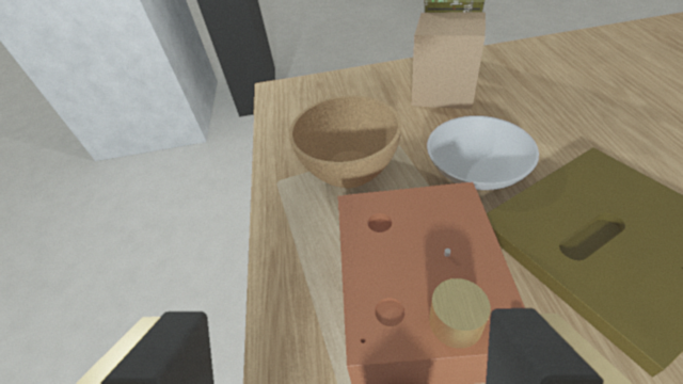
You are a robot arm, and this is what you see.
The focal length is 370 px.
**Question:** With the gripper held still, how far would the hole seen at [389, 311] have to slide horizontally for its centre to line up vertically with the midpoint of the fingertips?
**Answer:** 114 mm

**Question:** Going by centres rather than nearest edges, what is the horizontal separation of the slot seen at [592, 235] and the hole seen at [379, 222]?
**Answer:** 242 mm

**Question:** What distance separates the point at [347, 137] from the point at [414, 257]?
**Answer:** 277 mm

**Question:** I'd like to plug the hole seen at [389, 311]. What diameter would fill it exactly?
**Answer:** 26 mm

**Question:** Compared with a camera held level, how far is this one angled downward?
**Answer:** 46°

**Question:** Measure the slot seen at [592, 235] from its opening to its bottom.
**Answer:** 12 mm

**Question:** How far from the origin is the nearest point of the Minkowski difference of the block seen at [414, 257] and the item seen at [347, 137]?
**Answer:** 44 mm

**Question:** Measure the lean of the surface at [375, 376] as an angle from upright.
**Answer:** 0°

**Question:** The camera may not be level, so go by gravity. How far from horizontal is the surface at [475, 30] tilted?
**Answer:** 1°

